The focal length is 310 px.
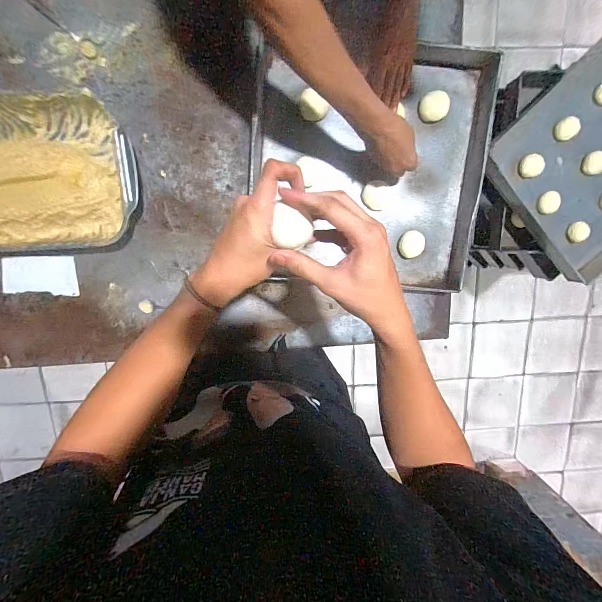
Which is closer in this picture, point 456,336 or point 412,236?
point 412,236

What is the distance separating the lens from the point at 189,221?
650 millimetres

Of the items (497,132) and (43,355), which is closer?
(43,355)

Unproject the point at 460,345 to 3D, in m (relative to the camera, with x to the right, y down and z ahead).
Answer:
(0.782, 0.220, 1.500)

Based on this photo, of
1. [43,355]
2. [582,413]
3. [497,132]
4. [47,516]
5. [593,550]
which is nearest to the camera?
[47,516]

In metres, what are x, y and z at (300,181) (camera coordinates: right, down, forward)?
(-0.001, -0.118, 0.302)

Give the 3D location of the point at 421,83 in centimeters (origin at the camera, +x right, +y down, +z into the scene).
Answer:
(24.3, -44.0, 61.8)

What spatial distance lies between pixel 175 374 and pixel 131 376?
0.143 feet

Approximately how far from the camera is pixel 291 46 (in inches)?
16.77

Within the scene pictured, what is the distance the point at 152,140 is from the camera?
618mm

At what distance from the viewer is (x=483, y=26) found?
4.191ft

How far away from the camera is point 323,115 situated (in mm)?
614

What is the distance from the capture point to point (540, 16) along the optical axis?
1305 millimetres

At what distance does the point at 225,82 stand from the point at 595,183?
0.96m

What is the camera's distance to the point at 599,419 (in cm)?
158.7

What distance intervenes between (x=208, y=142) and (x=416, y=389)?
601 millimetres

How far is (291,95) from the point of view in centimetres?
61.5

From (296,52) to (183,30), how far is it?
321mm

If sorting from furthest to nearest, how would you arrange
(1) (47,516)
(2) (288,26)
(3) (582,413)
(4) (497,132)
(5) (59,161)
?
(3) (582,413) > (4) (497,132) > (5) (59,161) > (2) (288,26) > (1) (47,516)

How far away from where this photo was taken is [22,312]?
2.213 ft

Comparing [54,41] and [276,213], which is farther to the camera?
[54,41]

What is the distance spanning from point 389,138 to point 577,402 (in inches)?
73.10

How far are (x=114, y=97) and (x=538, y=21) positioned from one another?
1750 mm
